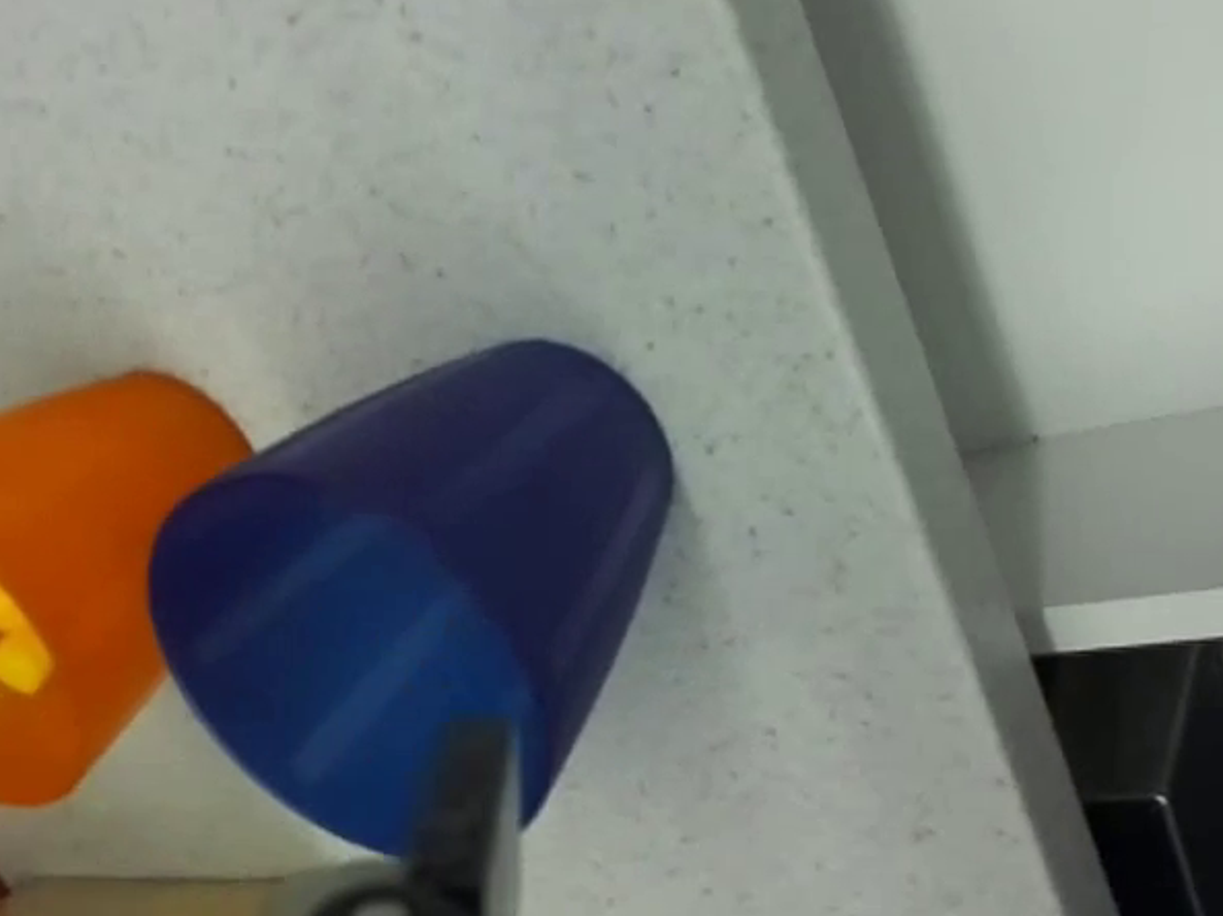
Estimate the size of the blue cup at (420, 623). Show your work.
Actual size ≈ 9.3 cm
Opposite edges: (214, 733), (671, 490)
Apparent size = √((671 − 214)² + (733 − 490)²) = 518 px
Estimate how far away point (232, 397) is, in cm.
33.1
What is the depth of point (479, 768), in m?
0.142
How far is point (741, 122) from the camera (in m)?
0.247
